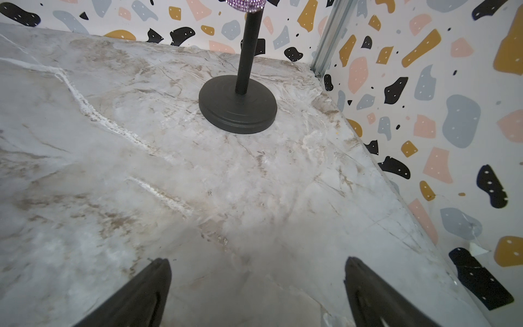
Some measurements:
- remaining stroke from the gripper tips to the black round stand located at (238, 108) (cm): 18.1
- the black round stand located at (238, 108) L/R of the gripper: left
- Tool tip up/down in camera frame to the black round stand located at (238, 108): up
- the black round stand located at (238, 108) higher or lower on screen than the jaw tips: higher
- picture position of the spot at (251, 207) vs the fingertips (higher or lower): higher
